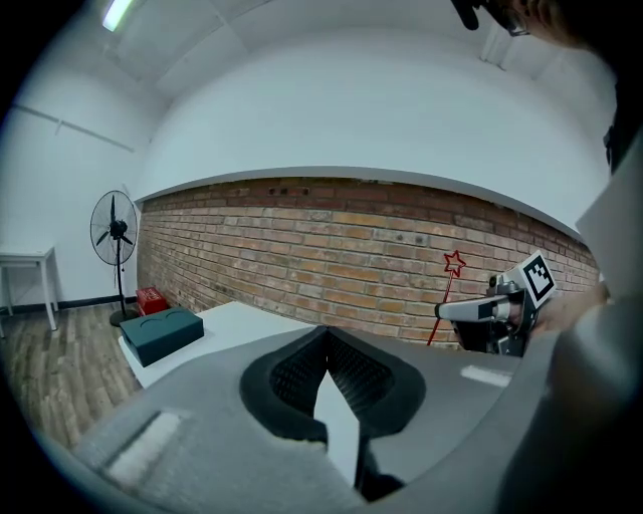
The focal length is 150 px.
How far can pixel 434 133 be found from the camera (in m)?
0.426

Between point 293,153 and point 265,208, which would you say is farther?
point 265,208

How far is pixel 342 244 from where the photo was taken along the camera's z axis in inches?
25.72

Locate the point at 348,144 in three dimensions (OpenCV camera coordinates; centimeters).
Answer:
(10.1, -43.7, 51.1)

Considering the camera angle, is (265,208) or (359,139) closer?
(359,139)

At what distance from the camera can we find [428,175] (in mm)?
446

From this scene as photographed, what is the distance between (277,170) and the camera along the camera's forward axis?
1.988ft

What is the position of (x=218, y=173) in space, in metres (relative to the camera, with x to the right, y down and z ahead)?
(-0.562, -0.447, 0.668)

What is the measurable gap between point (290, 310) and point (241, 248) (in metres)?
0.432

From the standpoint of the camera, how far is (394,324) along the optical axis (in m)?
0.591

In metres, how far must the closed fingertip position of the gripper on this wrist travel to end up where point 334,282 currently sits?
0.553

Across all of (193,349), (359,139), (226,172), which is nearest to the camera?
(193,349)

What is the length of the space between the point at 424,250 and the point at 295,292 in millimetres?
603

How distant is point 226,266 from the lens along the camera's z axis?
0.807 metres

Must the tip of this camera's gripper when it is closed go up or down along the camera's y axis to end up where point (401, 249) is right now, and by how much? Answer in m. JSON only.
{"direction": "up", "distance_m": 0.079}

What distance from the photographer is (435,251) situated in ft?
1.826

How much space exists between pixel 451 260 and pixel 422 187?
0.346 meters

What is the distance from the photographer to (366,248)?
0.628 metres

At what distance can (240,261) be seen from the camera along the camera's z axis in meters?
0.780

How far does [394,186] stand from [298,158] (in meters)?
0.427

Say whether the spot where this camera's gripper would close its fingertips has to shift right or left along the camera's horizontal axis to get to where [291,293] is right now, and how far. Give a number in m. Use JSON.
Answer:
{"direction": "left", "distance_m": 0.153}

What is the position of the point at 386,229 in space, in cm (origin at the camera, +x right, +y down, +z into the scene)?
(27.1, -11.1, 60.9)

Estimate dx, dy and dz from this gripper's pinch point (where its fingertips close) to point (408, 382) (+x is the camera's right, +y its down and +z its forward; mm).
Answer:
(24, -6, -68)

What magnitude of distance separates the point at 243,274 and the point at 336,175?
68.5 centimetres

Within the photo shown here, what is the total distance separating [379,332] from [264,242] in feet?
2.282

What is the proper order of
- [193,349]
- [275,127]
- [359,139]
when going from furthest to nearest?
[275,127], [359,139], [193,349]

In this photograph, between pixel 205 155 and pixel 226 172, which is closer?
pixel 226 172
